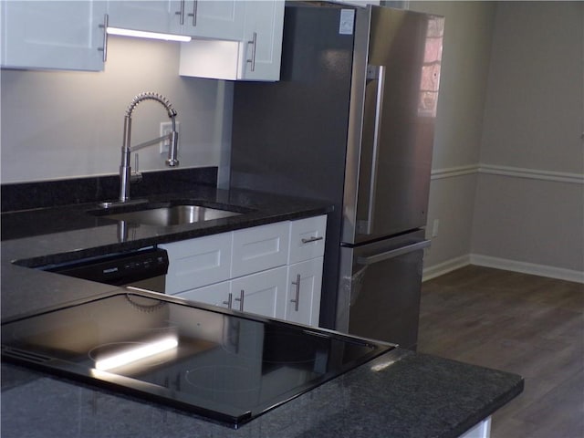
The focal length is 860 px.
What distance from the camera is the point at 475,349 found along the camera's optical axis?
456 cm

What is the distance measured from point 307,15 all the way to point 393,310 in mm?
1411

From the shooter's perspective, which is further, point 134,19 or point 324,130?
point 324,130

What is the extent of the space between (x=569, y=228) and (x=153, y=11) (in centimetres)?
421

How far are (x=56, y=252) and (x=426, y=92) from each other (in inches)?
84.1

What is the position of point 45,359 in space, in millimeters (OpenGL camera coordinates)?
(-416, -237, -1445)

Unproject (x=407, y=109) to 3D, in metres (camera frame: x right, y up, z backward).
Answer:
(0.52, 0.50, -3.87)

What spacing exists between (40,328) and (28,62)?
3.79 ft

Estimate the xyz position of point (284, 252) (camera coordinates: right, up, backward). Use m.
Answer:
(-0.03, -0.13, -3.45)

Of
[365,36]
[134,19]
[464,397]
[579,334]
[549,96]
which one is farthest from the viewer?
[549,96]

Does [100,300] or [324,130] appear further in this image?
[324,130]

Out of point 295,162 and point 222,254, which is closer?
point 222,254

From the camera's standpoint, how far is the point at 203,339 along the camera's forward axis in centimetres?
163

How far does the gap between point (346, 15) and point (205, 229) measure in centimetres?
117

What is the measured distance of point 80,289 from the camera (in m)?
1.92

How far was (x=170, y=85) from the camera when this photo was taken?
12.0 ft

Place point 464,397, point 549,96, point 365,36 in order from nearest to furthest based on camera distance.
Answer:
point 464,397, point 365,36, point 549,96

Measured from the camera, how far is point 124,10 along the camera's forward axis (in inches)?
111

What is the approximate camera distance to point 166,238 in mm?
2822

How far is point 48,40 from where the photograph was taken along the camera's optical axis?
2.58 m

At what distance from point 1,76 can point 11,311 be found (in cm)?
144

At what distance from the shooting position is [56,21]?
2586 millimetres

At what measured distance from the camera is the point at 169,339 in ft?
5.28
